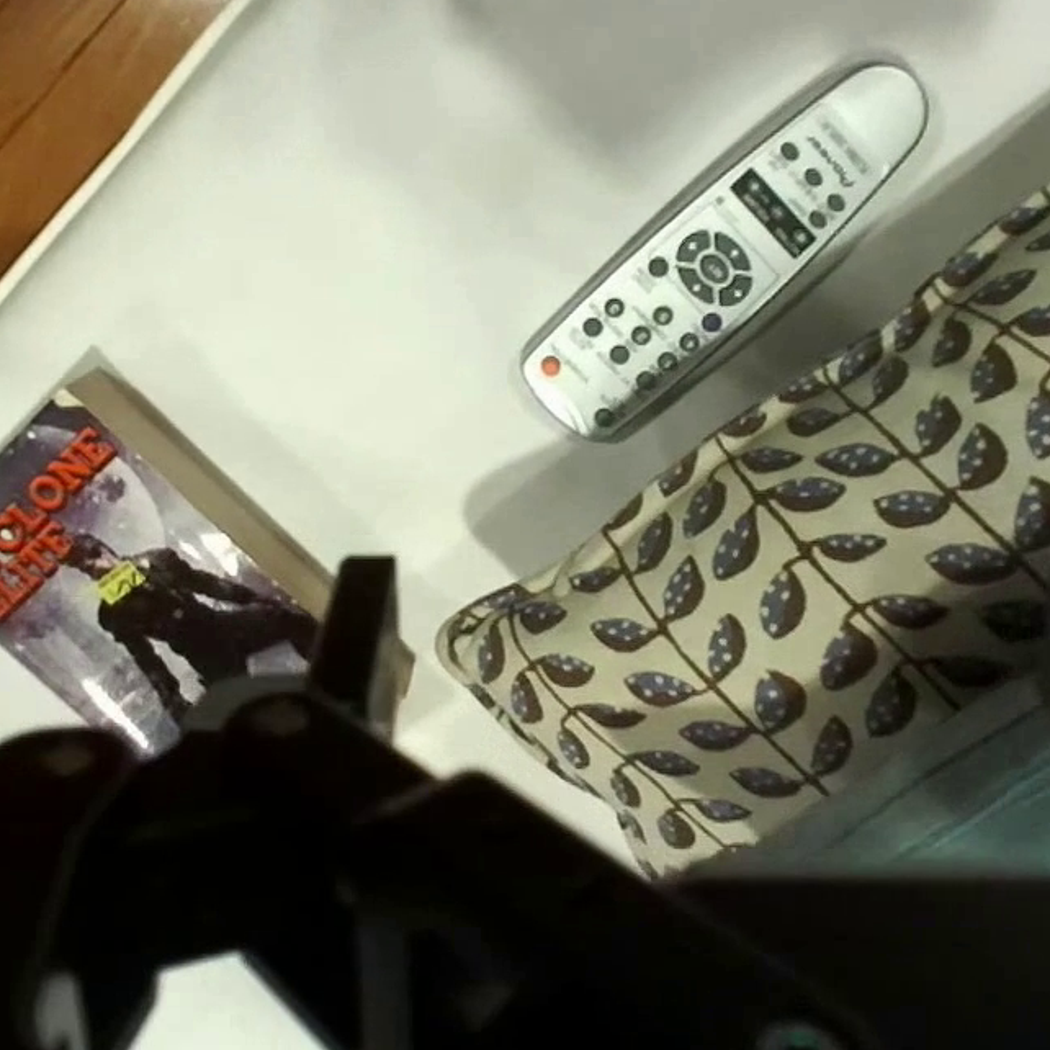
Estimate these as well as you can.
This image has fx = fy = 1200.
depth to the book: 44.7 cm
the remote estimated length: 16.6 cm
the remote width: 5.4 cm
